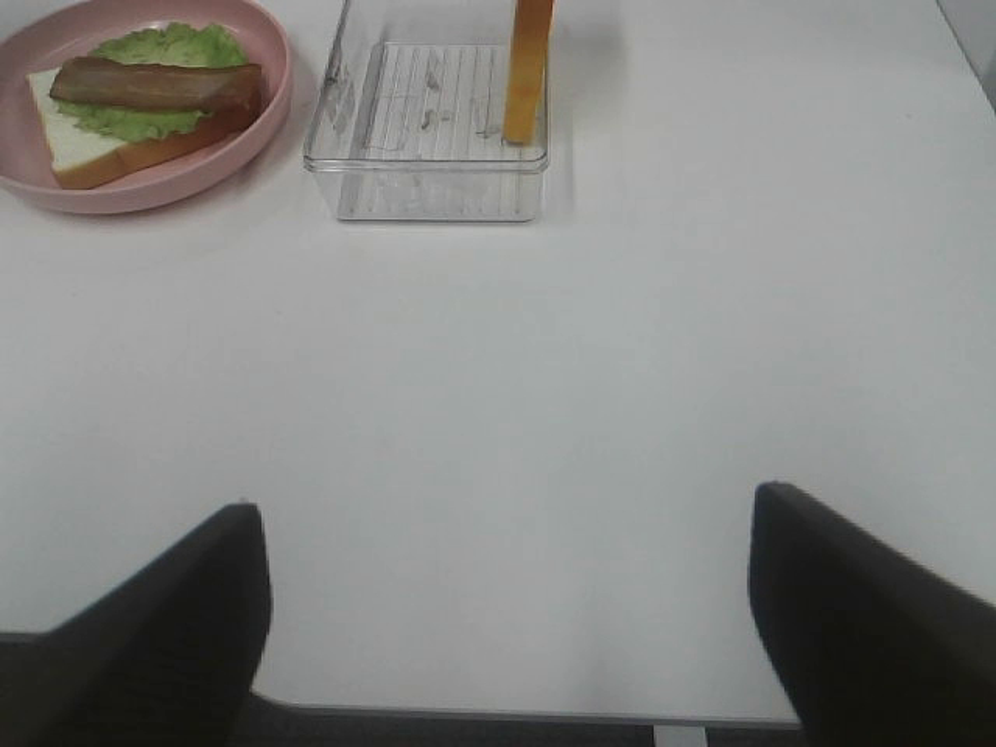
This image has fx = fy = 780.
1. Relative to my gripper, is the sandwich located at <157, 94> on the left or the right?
left
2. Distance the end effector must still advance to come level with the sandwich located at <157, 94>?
38.7 centimeters
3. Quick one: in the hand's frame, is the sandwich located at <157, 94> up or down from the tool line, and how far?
up by 4.6 centimeters
